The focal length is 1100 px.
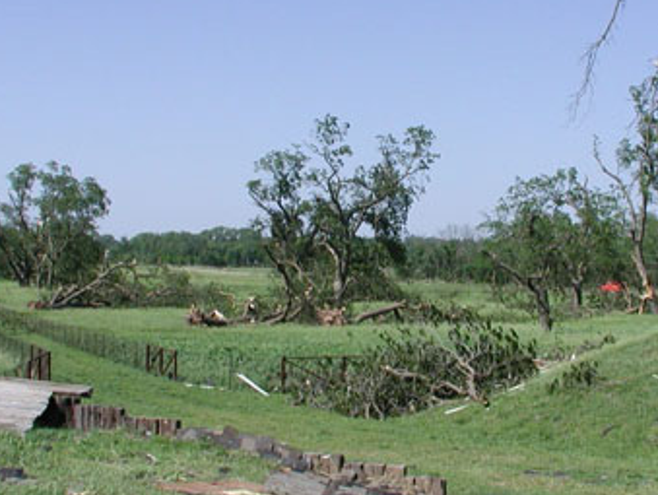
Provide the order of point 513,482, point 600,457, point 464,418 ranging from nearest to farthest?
point 513,482 < point 600,457 < point 464,418

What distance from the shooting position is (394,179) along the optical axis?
70956 mm

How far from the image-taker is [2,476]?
10.6 m

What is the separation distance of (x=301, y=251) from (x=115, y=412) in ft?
180

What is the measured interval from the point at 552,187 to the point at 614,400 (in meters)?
40.3

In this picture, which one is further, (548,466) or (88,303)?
(88,303)

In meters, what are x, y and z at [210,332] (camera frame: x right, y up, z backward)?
(-5.26, -3.81, -49.47)

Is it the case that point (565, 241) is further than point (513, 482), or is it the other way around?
point (565, 241)

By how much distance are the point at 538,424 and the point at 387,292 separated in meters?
45.2

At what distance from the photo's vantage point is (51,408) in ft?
50.2

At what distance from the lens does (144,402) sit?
81.2 ft

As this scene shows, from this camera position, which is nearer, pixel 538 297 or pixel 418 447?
pixel 418 447

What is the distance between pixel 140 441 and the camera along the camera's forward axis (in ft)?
46.2

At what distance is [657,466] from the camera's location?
1591cm

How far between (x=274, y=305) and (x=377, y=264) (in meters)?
13.6

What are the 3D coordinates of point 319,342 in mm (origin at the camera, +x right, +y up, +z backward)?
(-347, -3562, -41286)

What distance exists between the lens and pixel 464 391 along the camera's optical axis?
82.5ft

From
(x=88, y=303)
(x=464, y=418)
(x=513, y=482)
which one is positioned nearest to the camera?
(x=513, y=482)

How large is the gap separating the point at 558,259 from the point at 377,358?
1305 inches

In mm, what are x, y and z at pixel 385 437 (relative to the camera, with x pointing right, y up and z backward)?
(1037, -3484, -20134)

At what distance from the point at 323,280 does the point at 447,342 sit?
3556cm

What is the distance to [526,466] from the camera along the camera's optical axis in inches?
615

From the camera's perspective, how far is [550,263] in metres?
57.5
